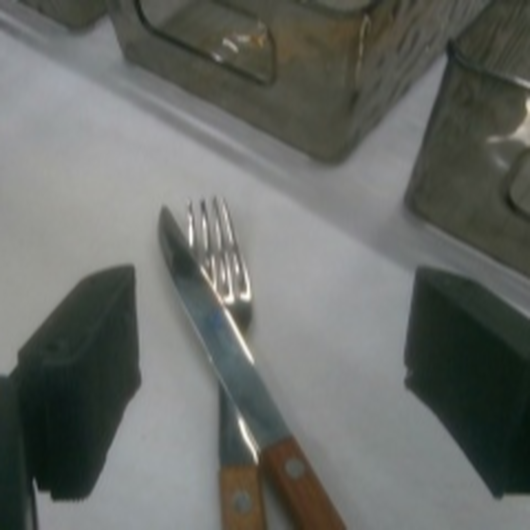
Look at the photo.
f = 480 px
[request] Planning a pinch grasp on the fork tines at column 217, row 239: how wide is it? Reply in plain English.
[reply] Width-wise, the fork tines at column 217, row 239 comes in at 0.7 inches.
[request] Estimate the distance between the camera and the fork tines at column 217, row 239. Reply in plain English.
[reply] The fork tines at column 217, row 239 sit 8.2 inches from the camera.
